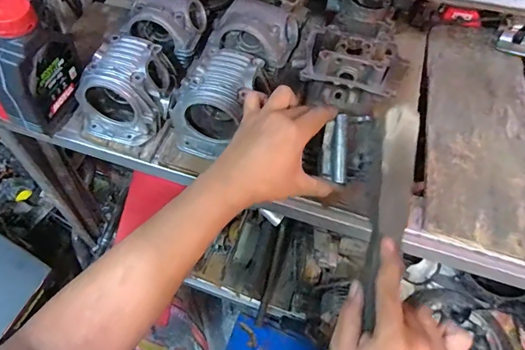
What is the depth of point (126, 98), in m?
0.558
